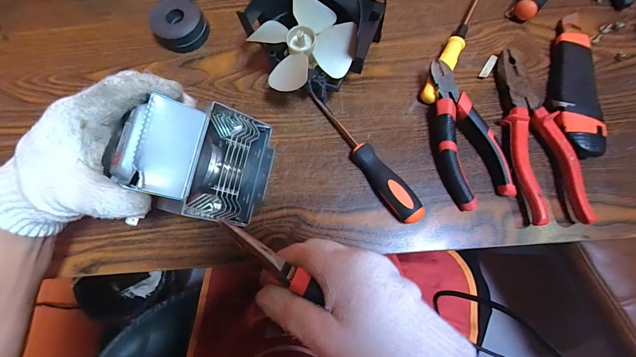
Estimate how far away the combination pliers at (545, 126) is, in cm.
31.8
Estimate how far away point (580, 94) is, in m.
0.327
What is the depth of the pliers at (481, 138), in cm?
32.7
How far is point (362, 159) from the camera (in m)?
0.316
